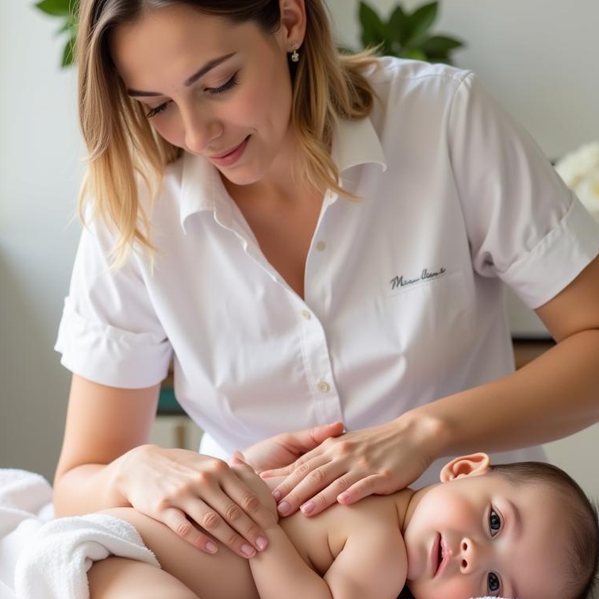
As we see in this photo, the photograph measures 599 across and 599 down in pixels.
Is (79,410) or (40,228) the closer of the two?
(79,410)

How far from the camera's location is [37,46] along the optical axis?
139 inches

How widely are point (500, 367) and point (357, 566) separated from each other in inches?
23.8

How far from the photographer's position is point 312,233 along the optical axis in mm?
1720

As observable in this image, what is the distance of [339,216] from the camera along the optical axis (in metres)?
1.69

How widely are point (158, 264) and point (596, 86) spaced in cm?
210

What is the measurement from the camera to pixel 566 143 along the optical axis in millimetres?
3372

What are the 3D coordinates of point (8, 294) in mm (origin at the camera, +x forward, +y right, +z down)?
(3633, -987, -16)

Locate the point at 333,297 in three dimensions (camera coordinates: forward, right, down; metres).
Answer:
(1.68, 0.05, 0.00)

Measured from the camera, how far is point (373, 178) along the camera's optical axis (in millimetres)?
1701

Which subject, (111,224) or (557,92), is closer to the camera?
(111,224)

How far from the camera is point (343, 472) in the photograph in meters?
1.38

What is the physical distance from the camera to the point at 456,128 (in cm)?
165

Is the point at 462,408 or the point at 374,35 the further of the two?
the point at 374,35

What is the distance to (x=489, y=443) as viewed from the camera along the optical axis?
150cm

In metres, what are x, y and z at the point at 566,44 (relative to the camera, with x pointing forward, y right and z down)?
(3.34, 0.84, -0.80)

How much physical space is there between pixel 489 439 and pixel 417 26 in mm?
1972

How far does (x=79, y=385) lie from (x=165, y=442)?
4.64 ft

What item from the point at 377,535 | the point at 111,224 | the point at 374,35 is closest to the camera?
the point at 377,535

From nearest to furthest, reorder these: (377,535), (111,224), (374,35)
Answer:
(377,535) < (111,224) < (374,35)

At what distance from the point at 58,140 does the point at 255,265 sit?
2069 mm

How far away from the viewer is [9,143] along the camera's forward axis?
358 centimetres

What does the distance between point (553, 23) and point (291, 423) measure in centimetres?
210
